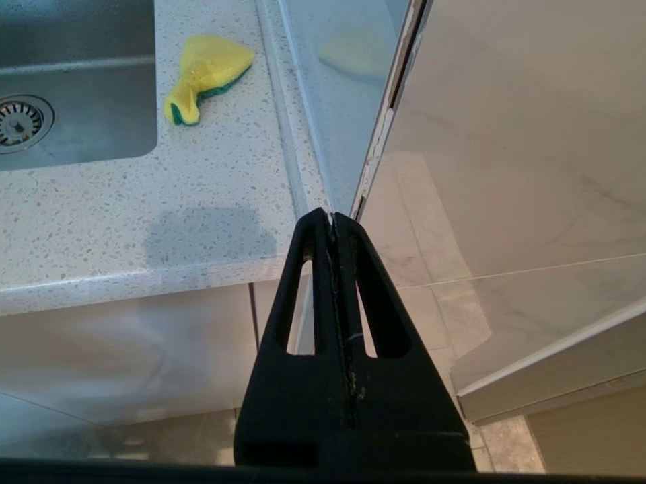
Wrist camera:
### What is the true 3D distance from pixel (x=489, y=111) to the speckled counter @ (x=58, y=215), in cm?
28.3cm

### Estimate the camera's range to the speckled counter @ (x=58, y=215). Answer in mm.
296mm

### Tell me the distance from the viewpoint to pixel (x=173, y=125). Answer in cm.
34.4cm

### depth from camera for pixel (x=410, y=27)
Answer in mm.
143mm

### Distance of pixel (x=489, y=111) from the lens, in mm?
181mm

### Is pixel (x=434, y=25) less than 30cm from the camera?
yes

